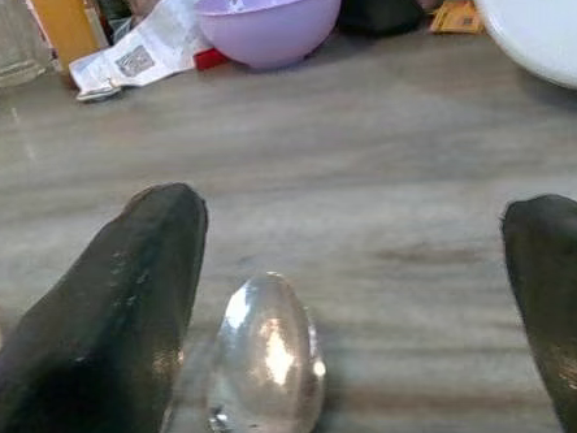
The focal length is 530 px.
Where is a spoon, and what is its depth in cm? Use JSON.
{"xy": [267, 373], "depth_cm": 18.0}
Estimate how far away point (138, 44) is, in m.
0.539
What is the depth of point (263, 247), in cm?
25.3
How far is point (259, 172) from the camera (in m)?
0.319
